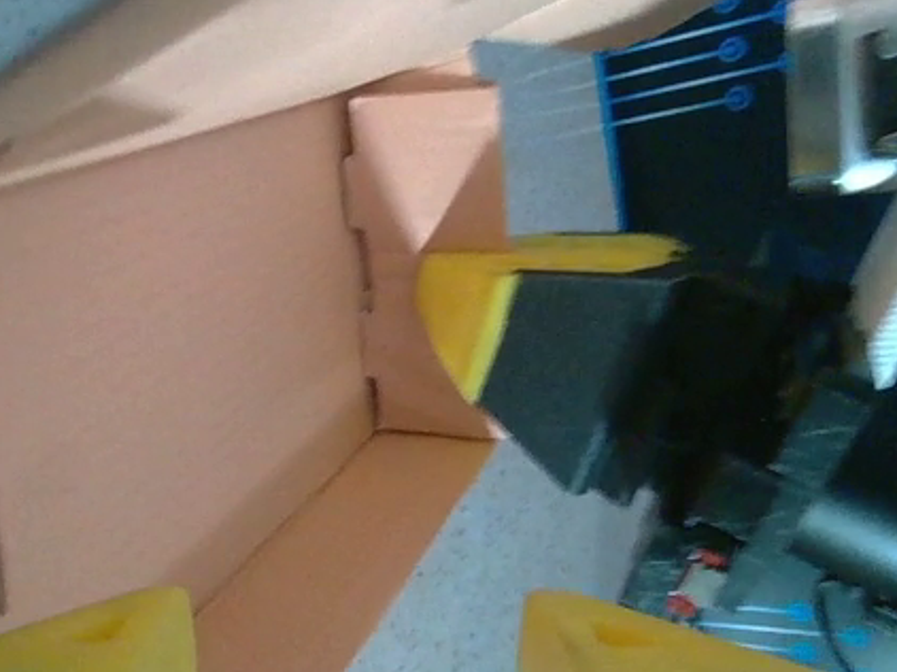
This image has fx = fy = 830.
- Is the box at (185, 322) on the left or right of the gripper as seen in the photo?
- Left
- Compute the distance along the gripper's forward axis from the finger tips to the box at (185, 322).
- 3.6 in
